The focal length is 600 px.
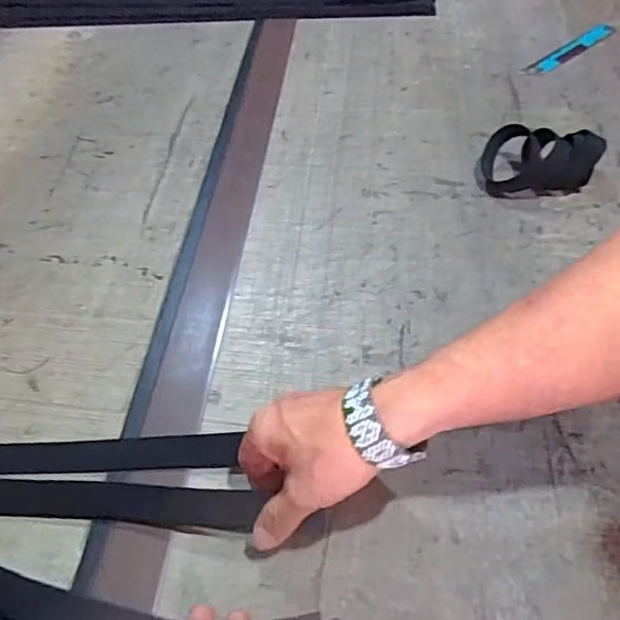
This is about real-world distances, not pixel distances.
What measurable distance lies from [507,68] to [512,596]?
615 millimetres

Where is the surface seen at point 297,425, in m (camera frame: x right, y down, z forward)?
(-0.008, 0.070, 0.380)

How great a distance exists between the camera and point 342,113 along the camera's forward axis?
0.716 meters

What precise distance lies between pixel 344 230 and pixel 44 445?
0.335 m

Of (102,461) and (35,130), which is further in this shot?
(35,130)

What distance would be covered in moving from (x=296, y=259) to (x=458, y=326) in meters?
0.168

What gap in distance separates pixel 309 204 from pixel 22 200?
0.318 meters

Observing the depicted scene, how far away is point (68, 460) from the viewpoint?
18.96 inches

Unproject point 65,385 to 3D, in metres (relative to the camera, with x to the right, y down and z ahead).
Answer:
(-0.211, 0.064, 0.522)

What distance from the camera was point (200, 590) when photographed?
1.399 feet

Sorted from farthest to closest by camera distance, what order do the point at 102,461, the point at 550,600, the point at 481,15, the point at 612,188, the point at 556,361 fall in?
the point at 481,15 → the point at 612,188 → the point at 102,461 → the point at 550,600 → the point at 556,361

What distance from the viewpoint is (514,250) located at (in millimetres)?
585

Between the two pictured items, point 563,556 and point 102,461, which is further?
point 102,461

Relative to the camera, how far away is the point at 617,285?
322 mm

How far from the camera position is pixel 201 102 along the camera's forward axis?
2.436 ft

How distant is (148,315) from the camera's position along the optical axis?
0.559 m

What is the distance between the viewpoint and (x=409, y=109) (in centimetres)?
71.7

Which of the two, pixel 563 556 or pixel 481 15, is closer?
pixel 563 556

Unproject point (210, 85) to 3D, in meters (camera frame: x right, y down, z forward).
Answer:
(-0.131, -0.296, 0.763)

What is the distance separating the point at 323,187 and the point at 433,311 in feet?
0.638

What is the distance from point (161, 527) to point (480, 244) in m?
0.381

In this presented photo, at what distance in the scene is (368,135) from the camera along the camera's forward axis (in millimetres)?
688

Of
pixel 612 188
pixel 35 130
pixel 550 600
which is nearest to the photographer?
pixel 550 600
